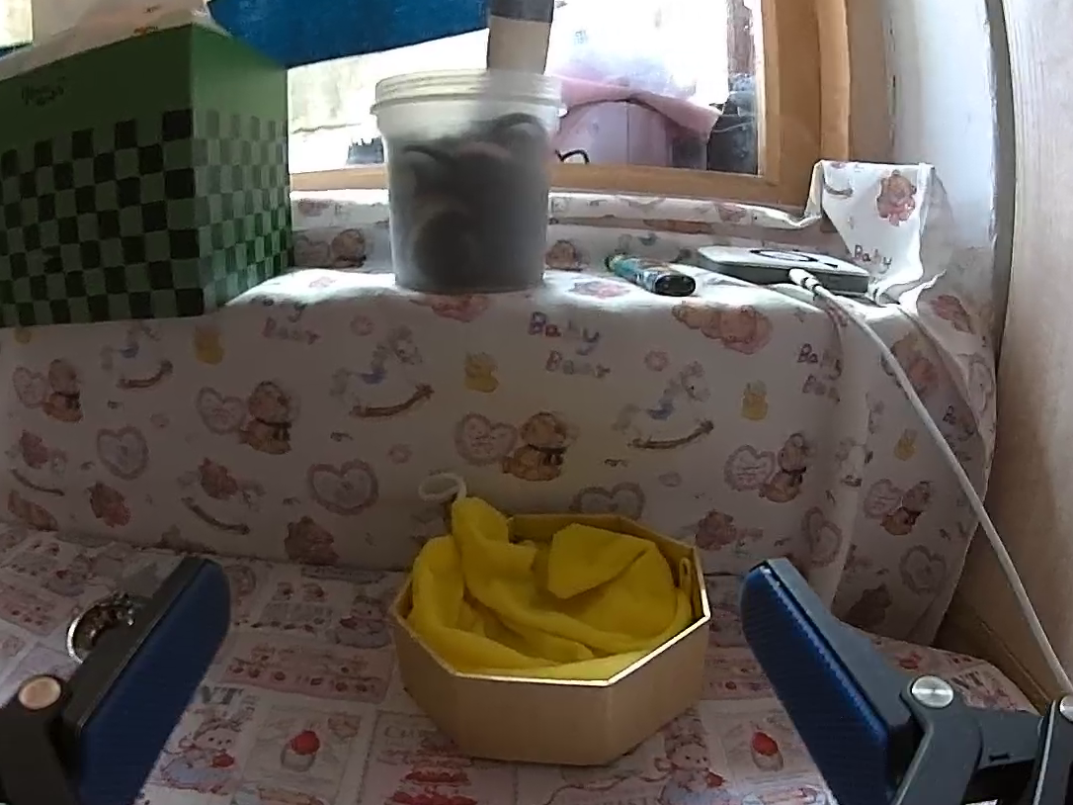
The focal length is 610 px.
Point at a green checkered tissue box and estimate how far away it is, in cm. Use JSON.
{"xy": [116, 181], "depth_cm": 22.2}
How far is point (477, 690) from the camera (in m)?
0.176
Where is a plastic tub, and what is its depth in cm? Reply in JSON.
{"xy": [467, 140], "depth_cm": 25.7}
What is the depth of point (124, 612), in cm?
24.5
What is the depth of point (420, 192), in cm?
26.9
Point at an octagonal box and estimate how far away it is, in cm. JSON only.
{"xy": [494, 716], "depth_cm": 17.7}
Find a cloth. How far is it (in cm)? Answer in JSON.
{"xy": [582, 605], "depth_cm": 24.3}
